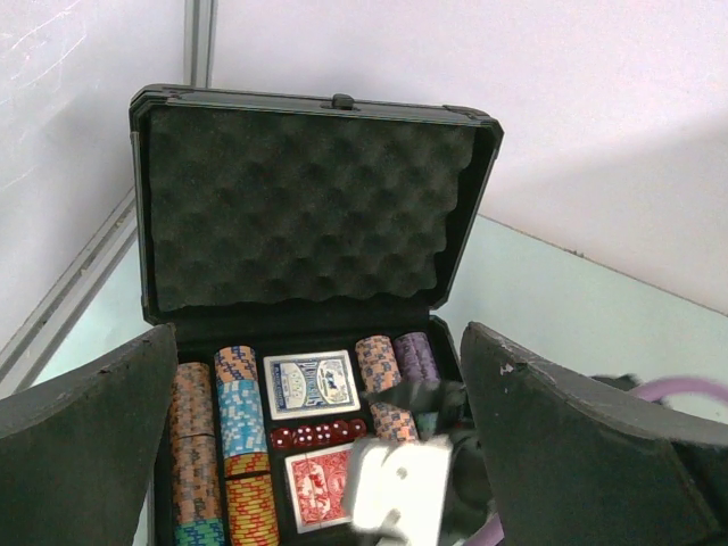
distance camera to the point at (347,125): 40.9 centimetres
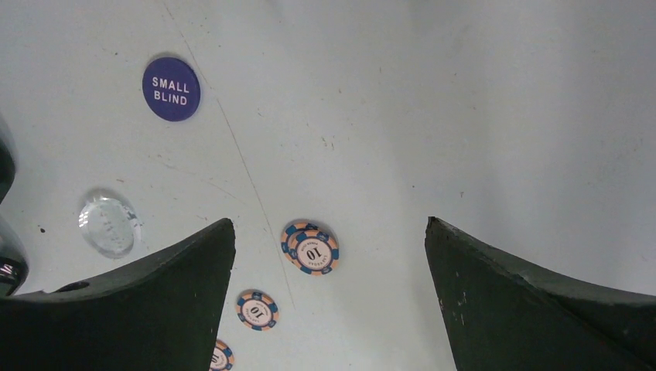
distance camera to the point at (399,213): 25.1 centimetres
